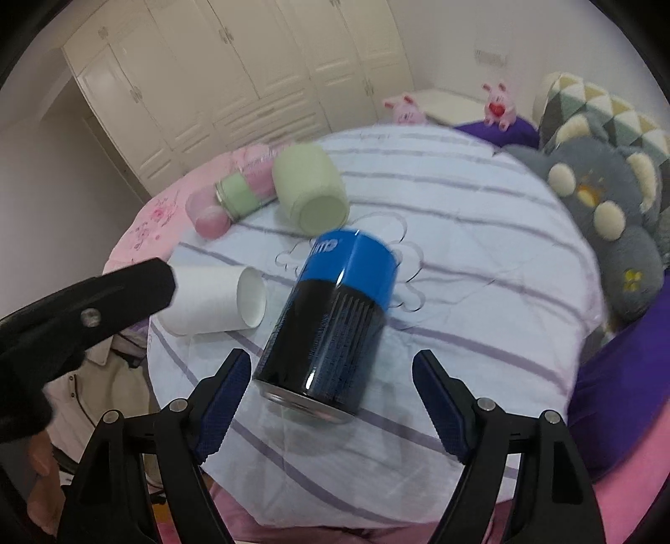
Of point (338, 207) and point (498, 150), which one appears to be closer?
point (338, 207)

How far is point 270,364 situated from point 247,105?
1.99 metres

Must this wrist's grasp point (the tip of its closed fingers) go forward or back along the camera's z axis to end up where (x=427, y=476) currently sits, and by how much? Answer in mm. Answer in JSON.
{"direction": "back", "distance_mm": 21}

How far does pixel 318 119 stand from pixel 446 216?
188.8 cm

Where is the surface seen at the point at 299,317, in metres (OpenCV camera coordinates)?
(-0.017, 0.016, 0.137)

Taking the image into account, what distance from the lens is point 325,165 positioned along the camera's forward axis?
253 millimetres

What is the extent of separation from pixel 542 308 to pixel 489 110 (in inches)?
31.40

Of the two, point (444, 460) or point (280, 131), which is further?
point (280, 131)

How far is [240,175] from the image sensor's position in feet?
1.02

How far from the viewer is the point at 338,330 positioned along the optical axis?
133 mm

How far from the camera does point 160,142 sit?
1.45 m

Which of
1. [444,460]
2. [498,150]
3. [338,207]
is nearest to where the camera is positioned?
[444,460]

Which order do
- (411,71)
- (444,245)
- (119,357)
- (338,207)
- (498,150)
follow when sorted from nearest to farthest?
1. (444,245)
2. (338,207)
3. (498,150)
4. (119,357)
5. (411,71)

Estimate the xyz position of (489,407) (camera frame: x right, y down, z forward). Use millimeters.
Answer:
(53, 40, 67)

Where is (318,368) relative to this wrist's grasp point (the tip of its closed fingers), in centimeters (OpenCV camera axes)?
(-0.7, 0.4, -0.7)

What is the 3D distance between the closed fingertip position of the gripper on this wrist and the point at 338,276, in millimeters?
46

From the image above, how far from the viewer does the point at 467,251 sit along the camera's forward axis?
0.638 feet

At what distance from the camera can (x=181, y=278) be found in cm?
19.4

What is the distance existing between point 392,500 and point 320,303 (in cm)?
12.2

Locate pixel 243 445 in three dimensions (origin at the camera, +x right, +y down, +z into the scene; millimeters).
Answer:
(-61, 110, 149)

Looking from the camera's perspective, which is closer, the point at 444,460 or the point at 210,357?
the point at 444,460

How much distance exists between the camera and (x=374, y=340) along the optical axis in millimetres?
146

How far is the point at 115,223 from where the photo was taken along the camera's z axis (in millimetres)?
2347

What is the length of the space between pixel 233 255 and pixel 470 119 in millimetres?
1204

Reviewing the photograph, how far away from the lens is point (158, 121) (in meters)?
1.32

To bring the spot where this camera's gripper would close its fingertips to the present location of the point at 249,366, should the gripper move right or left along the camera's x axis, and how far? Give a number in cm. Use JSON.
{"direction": "left", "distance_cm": 3.8}

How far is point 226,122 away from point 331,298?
1999 millimetres
